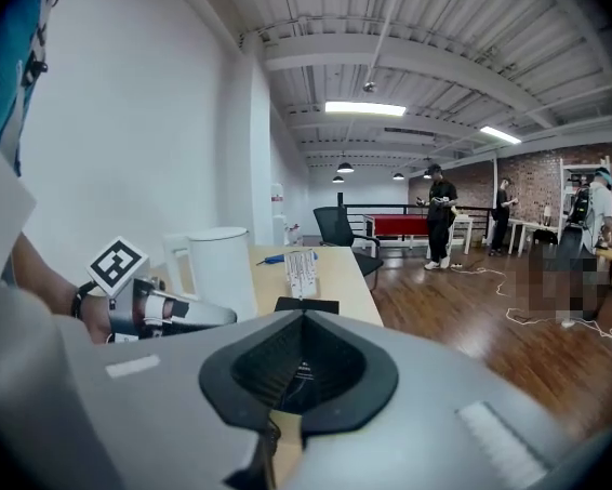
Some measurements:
Estimate depth: the spot at (x=322, y=198).
about 5.04 m
Estimate depth: the spot at (x=238, y=254).
about 0.33 m
Estimate depth: the spot at (x=346, y=232).
about 1.78 m
Estimate depth: the spot at (x=374, y=201).
about 4.85 m
Estimate depth: the spot at (x=422, y=188).
about 4.49 m
Estimate depth: the spot at (x=354, y=92).
about 2.10 m
How far back from the lens is the spot at (x=254, y=89)?
about 1.11 m
